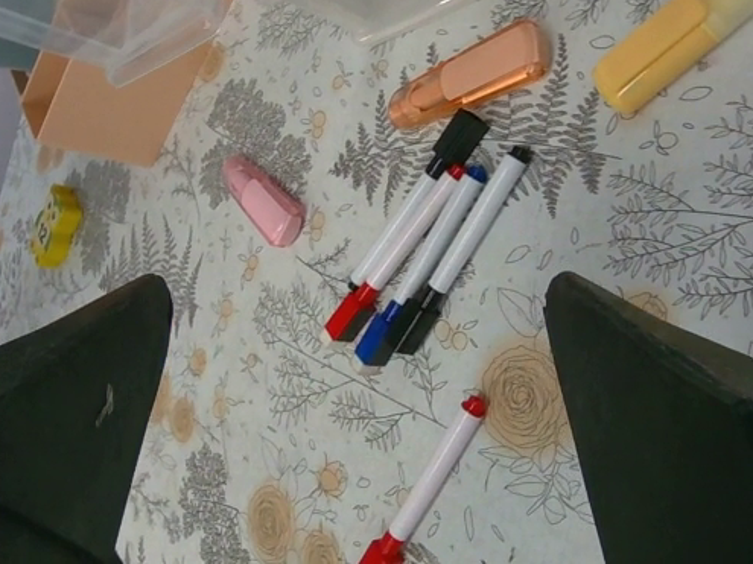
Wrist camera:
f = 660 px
**Question:** Reading the objects left to right like words in a sentence, does the pink highlighter seen at 276,213 come after or before the marker seen at 419,313?
**Answer:** Before

**Question:** Splitting the image with a vertical line between the marker seen at 419,313 and the pink highlighter seen at 276,213, is the pink highlighter seen at 276,213 in the right or left part?
**Answer:** Left

**Question:** Which is safer from a crop that removes the bottom part of the photo, the orange highlighter seen at 504,63 or the pink highlighter seen at 276,213?
**Answer:** The orange highlighter

**Question:** Would shoving the orange highlighter seen at 504,63 rightward bring it closer to the middle of the picture?
**Answer:** No

